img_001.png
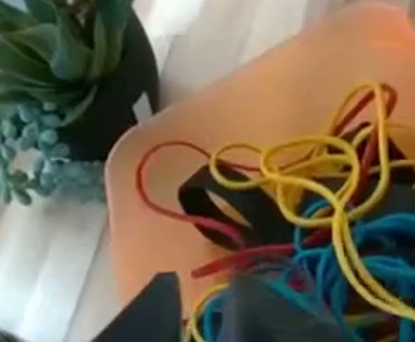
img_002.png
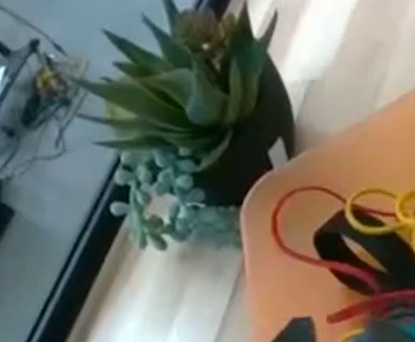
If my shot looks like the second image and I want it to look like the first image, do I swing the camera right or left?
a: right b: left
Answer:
a
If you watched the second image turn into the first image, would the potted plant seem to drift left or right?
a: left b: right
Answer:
a
